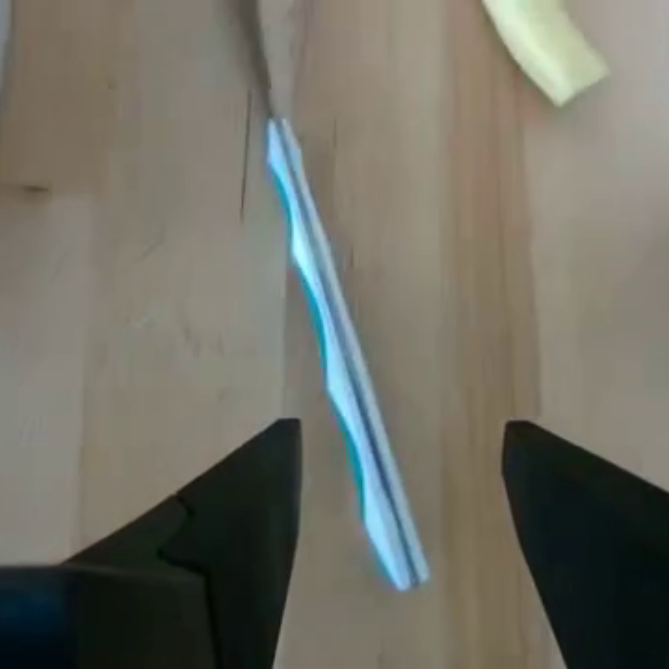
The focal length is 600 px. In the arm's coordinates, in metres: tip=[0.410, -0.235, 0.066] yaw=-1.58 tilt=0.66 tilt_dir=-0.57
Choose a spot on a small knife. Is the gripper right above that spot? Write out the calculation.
Small knife: at (331, 354)
Where the gripper would land: (324, 449)
Offset right in the picture ~ 0.001 m
Offset up in the picture ~ 0.023 m
Picture right, in the arm's axes = (cos(yaw), sin(yaw)) = (cos(-1.58), sin(-1.58)) = (-0.009, -1.000)
Picture up, in the arm's axes = (-sin(yaw), cos(yaw)) = (1.000, -0.009)
Move = offset right * picture right + offset up * picture up = 0.001 * (-0.009, -1.000) + 0.023 * (1.000, -0.009) = (0.023, -0.001) m
Target = tip + move = (0.410, -0.235) + (0.023, -0.001) = (0.433, -0.236) m
Distance to move = sqrt(0.023**2 + (-0.001)**2) = 0.023 m
Lined up (within 0.02 m)? 0.023 >= 0.02, so no
